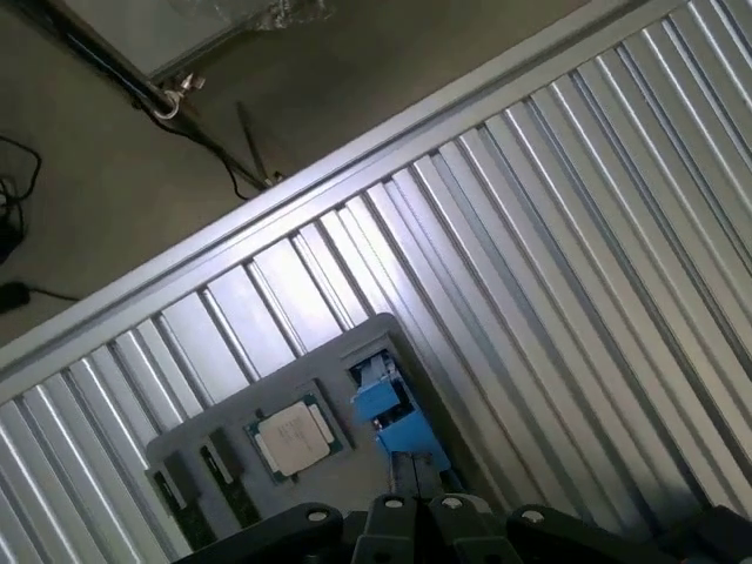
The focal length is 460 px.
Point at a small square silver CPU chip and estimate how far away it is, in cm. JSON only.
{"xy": [295, 437], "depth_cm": 31.4}
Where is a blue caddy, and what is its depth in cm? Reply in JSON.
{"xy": [383, 401], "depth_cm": 17.4}
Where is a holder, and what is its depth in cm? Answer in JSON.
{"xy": [223, 437], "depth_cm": 32.3}
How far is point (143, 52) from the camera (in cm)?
106.9
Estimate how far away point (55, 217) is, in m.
1.194
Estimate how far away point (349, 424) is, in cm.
32.6
